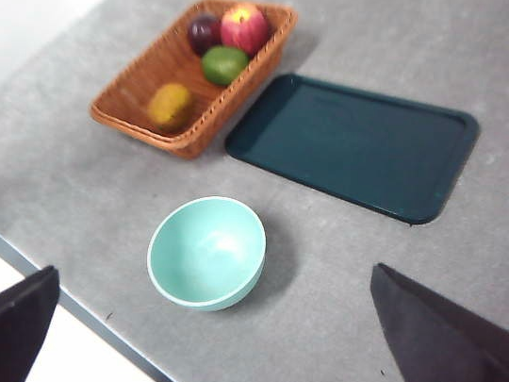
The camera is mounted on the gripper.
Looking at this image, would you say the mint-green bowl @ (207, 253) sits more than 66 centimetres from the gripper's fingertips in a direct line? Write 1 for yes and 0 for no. 0
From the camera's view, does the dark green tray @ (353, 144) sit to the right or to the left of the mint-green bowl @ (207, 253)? Right
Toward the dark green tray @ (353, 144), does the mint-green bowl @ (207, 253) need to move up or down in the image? Up
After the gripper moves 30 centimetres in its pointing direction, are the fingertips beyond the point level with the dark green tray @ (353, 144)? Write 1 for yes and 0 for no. 0
